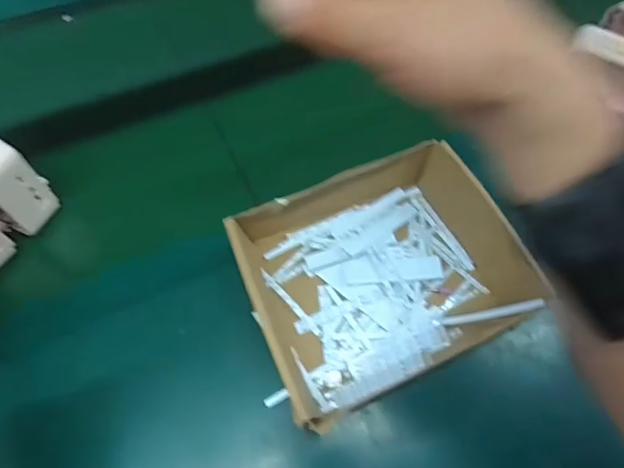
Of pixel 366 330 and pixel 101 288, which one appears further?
pixel 101 288

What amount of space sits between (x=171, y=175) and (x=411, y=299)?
0.999 feet

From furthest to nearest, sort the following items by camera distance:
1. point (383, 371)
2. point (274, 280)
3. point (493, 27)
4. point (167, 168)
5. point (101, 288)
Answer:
point (167, 168) → point (101, 288) → point (274, 280) → point (383, 371) → point (493, 27)

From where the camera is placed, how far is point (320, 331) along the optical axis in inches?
15.15

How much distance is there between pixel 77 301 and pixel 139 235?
0.304 ft

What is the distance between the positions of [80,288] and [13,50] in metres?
0.361

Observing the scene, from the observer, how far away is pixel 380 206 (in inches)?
17.32

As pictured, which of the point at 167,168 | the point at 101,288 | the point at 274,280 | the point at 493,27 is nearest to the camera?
the point at 493,27

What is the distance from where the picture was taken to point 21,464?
0.361 meters

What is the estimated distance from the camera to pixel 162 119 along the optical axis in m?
0.510

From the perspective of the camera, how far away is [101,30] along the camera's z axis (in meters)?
0.596

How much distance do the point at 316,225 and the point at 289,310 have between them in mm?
89

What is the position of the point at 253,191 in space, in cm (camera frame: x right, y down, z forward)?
(-6.9, -5.0, 52.2)

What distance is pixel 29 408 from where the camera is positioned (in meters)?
0.379

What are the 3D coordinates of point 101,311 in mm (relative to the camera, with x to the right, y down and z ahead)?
(-215, 79, 452)

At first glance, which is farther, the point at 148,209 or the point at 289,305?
the point at 148,209

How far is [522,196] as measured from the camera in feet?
0.634

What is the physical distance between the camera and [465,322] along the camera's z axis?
0.370 m

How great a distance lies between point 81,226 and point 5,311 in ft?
0.358

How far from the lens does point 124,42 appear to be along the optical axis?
60.6cm

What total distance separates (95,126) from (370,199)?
1.015 ft

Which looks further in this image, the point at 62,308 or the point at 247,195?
the point at 247,195

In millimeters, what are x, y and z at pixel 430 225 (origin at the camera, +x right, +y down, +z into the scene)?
(115, -8, 430)
